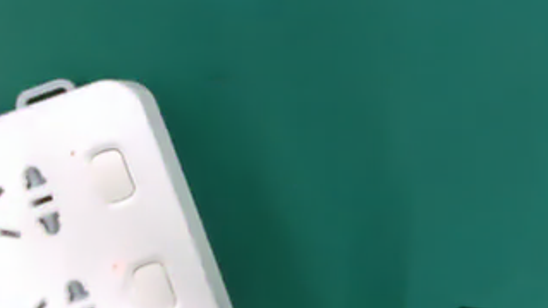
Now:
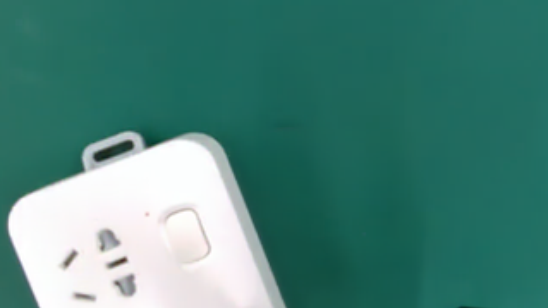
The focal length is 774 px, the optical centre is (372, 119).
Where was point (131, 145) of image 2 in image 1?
[63, 91]
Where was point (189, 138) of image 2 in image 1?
[118, 82]
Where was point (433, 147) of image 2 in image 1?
[362, 102]
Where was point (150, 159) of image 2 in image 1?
[78, 99]
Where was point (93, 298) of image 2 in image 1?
[18, 235]
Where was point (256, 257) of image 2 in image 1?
[181, 200]
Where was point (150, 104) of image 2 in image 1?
[86, 54]
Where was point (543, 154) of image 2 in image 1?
[468, 112]
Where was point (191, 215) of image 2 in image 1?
[116, 155]
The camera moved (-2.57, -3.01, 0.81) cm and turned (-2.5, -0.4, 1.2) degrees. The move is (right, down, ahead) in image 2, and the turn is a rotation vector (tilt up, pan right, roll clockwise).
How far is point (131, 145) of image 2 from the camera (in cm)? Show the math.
Match in image 1: (63, 91)
Lens distortion: small
Without the rotation = (63, 91) rotated by (2.5, 0.4, -1.2) degrees = (68, 64)
Shift in y = 64 - 145 = -81 px
Pixels from centre = 64 - 119 = -55 px
Depth = (focal length * move down - pixels from centre * move ahead) / shift = (774 * (-3.01) - (-55) * 0.81) / (-81) = (-2329.74 - (-44.55)) / (-81) = -2285.19 / (-81) = 28.2 cm
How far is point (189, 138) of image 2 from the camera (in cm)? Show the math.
Match in image 1: (118, 82)
Lens distortion: small
Without the rotation = (118, 82) rotated by (2.5, 0.4, -1.2) degrees = (122, 53)
Shift in y = 53 - 138 = -85 px
Pixels from centre = 53 - 119 = -66 px
Depth = (focal length * move down - pixels from centre * move ahead) / shift = (774 * (-3.01) - (-66) * 0.81) / (-85) = (-2329.74 - (-53.46)) / (-85) = -2276.28 / (-85) = 26.8 cm
